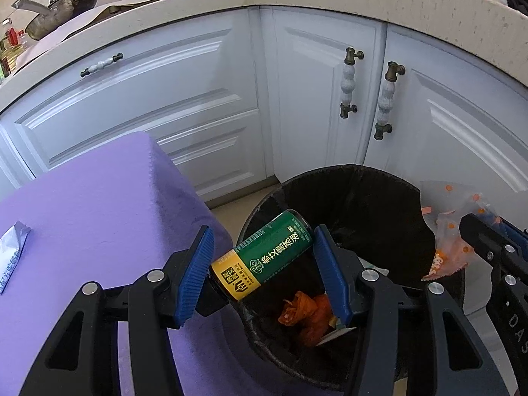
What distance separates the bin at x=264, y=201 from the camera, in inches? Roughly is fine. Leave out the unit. 10
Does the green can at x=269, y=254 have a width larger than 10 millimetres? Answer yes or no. Yes
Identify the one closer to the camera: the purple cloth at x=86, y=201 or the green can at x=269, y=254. green can
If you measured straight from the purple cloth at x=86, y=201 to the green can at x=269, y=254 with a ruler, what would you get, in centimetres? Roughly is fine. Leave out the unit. 22
